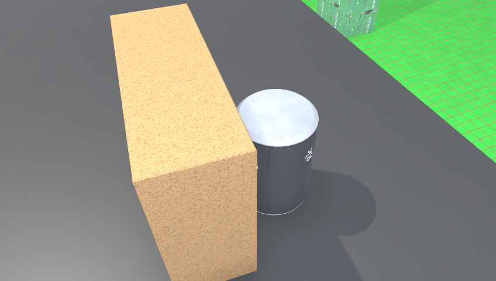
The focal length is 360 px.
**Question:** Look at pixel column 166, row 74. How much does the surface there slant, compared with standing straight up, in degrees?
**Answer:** 90

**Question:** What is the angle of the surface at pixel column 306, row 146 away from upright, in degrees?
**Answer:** 0

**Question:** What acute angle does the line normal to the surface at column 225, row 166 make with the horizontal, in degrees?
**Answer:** 0

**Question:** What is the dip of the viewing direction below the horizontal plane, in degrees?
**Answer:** 46

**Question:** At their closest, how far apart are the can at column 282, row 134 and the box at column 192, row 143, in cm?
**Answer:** 1.0

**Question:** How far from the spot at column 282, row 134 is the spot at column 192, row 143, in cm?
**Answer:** 10.0

